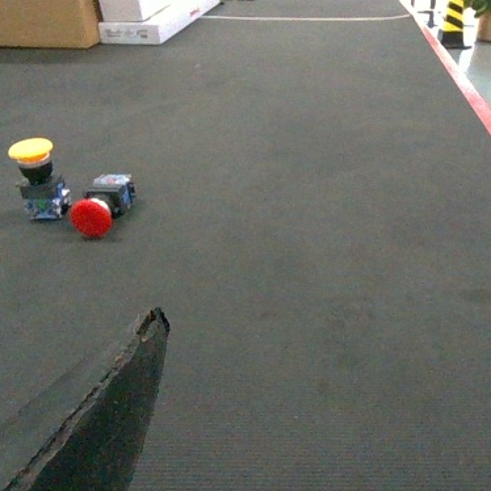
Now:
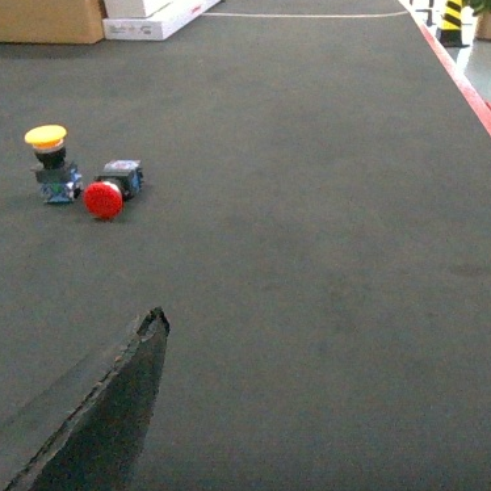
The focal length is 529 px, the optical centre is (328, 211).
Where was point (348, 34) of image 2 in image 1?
[349, 38]
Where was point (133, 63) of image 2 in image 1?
[128, 69]
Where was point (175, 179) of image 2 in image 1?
[168, 193]
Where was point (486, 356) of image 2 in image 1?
out of view
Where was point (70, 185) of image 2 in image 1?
[57, 201]
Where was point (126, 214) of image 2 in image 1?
[116, 232]
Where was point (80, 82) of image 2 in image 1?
[74, 88]
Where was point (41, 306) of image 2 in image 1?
[22, 336]
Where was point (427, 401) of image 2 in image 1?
[436, 445]
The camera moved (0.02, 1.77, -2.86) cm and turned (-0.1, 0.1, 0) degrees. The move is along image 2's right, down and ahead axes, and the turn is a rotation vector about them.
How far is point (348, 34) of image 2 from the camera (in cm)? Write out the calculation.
In image 1: (349, 38)
Lens distortion: small
Without the rotation = (349, 38) rotated by (0.1, -0.1, 0) degrees = (348, 37)
Parallax in y = 37 - 34 = 3 px, too small to triangulate
Depth ≈ 129.5 cm
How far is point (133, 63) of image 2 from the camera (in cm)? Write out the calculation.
In image 1: (128, 69)
Lens distortion: small
Without the rotation = (128, 69) rotated by (0.1, -0.1, 0) degrees = (127, 68)
Parallax in x = 127 - 133 = -6 px, too small to triangulate
Depth ≈ 106.4 cm
